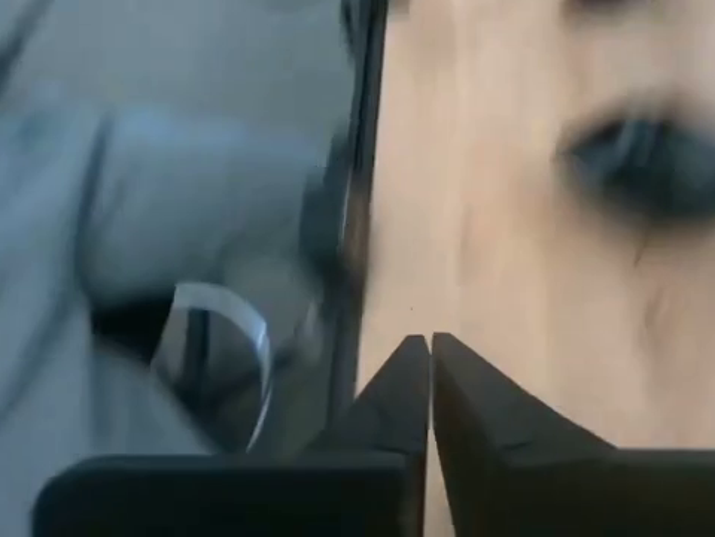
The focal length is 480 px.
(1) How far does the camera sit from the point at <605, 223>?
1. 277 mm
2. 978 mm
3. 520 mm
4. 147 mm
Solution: 1
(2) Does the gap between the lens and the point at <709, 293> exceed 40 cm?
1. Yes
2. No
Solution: 2
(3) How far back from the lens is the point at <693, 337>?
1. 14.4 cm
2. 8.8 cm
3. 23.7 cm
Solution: 3
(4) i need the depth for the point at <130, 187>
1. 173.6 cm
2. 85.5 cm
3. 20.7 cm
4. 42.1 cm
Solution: 4
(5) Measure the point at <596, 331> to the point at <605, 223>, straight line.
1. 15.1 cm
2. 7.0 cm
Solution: 2
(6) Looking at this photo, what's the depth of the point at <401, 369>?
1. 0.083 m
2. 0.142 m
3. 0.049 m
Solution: 1
